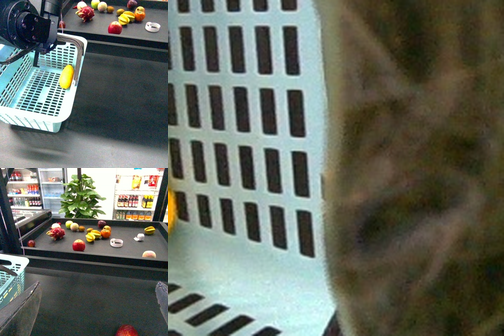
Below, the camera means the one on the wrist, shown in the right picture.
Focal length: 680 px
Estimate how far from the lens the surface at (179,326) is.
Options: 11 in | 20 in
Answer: 11 in
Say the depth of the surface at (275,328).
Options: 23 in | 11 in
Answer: 11 in
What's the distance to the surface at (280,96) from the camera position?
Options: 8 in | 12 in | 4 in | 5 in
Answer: 12 in
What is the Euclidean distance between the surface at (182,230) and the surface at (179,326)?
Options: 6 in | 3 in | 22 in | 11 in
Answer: 3 in
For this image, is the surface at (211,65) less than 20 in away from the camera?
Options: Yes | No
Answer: Yes
